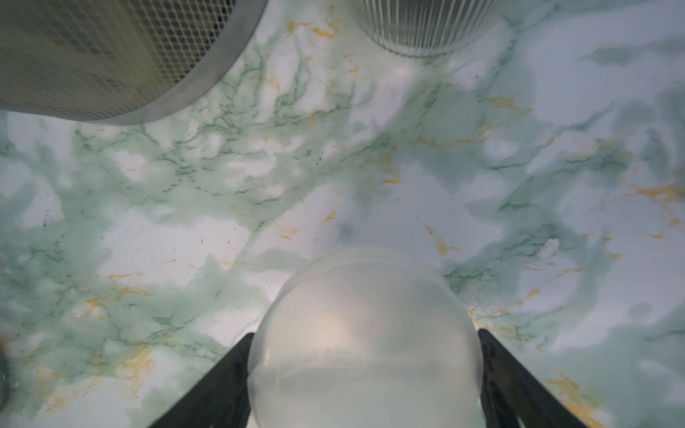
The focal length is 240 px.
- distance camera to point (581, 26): 4.4 inches
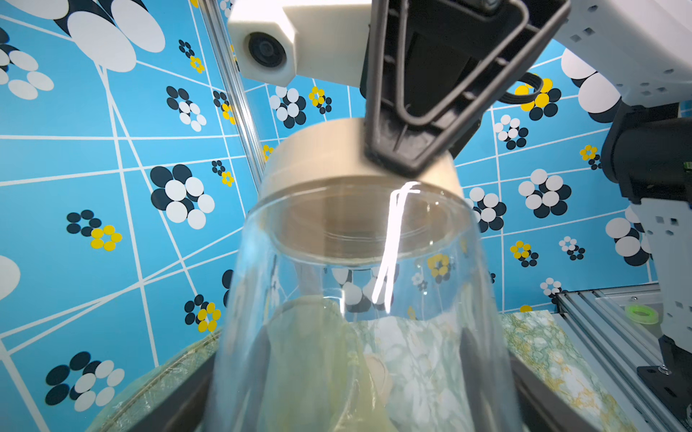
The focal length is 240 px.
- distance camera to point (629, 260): 21.7 inches
